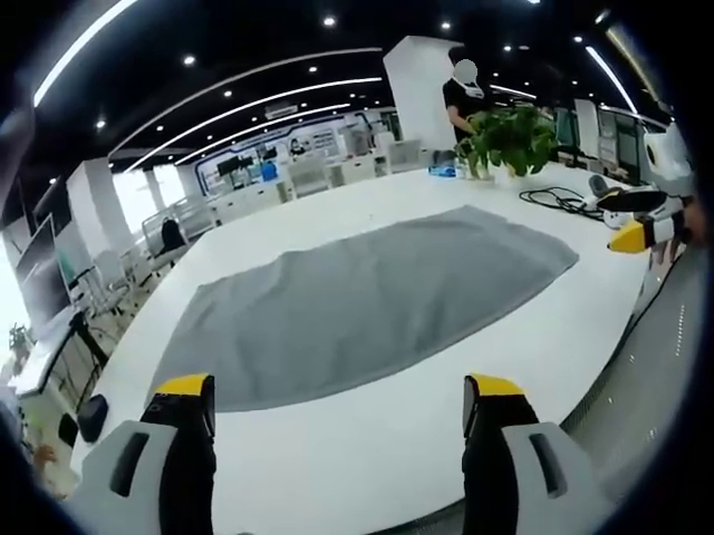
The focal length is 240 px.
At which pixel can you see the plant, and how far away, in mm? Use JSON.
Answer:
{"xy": [508, 137], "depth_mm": 530}

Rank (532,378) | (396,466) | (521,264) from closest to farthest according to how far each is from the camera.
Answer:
1. (396,466)
2. (532,378)
3. (521,264)

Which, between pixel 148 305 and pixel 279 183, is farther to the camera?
pixel 279 183

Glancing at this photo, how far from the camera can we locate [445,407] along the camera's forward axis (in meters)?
0.17

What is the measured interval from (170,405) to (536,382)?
0.26 metres

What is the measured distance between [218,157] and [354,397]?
23.794ft

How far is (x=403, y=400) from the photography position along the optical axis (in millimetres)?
184

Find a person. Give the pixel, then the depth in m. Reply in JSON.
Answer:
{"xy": [460, 94], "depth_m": 1.373}

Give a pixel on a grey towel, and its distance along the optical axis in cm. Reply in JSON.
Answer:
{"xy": [368, 300], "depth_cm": 32.2}

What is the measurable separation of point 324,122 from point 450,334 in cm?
658.7

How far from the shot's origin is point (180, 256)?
2.07 m

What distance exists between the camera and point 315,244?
537mm

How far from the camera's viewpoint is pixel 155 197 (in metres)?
4.29

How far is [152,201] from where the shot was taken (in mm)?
4177

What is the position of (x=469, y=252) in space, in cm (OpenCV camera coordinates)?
(20.3, -3.5, 36.9)

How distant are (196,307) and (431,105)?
354.7 centimetres

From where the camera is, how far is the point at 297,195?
2755 millimetres

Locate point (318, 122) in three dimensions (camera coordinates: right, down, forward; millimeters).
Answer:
(-849, -3999, 5336)

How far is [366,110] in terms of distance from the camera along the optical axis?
5.21 metres

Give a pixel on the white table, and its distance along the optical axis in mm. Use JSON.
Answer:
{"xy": [368, 446], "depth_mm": 153}

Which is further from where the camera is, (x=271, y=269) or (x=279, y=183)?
(x=279, y=183)
